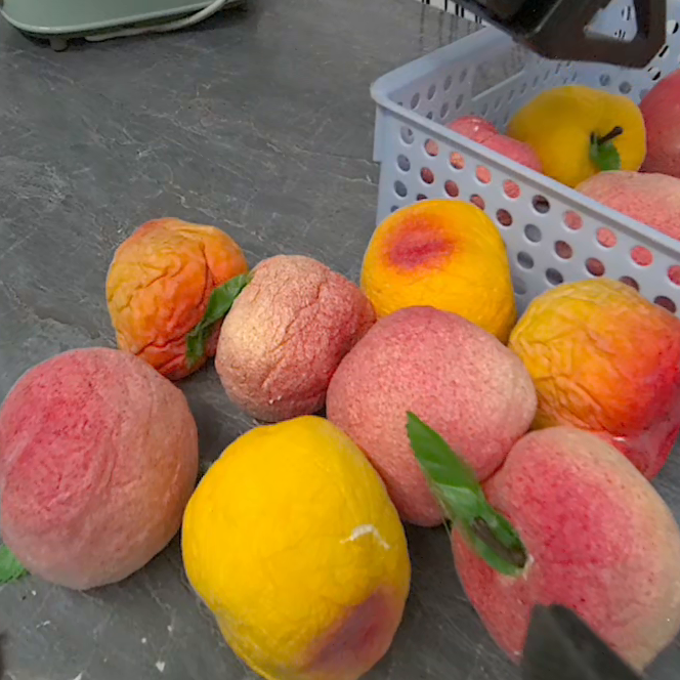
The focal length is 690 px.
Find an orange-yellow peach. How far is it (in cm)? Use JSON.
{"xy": [293, 550], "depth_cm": 18.7}
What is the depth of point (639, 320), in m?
0.24
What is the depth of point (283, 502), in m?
0.19
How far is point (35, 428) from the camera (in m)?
0.21
